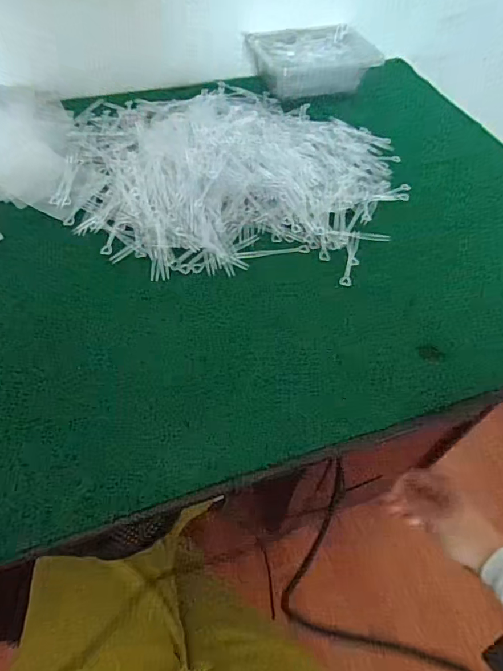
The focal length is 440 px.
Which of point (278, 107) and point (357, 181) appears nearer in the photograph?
point (357, 181)

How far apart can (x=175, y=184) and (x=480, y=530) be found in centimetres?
46.4

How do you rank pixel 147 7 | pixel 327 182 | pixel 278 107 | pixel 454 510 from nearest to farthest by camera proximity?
pixel 454 510 → pixel 327 182 → pixel 278 107 → pixel 147 7

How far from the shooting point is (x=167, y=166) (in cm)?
50.5

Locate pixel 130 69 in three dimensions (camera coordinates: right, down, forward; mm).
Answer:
(-219, -482, 804)

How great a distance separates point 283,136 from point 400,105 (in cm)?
24.9

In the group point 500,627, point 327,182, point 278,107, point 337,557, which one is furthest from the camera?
point 278,107

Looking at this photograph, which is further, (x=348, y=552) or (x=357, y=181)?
(x=357, y=181)

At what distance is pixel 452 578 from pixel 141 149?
1.829 ft

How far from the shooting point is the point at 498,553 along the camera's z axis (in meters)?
0.395

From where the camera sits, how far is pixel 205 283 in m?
0.459

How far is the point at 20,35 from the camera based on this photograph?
0.701 metres

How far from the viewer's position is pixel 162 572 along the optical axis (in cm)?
47.3

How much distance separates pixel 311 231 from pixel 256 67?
35.5cm

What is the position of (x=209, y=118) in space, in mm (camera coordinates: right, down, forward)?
(-52, -270, 554)

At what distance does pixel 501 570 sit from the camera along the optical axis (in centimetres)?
38.6

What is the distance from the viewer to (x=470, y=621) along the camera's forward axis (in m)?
0.391

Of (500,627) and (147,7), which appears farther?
(147,7)

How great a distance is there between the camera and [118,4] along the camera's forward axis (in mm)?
750

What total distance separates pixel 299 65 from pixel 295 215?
0.870ft

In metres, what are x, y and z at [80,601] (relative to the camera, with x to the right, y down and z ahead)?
(-0.175, 0.271, 0.453)

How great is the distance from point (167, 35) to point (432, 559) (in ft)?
2.998

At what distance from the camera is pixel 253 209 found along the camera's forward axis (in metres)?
0.502
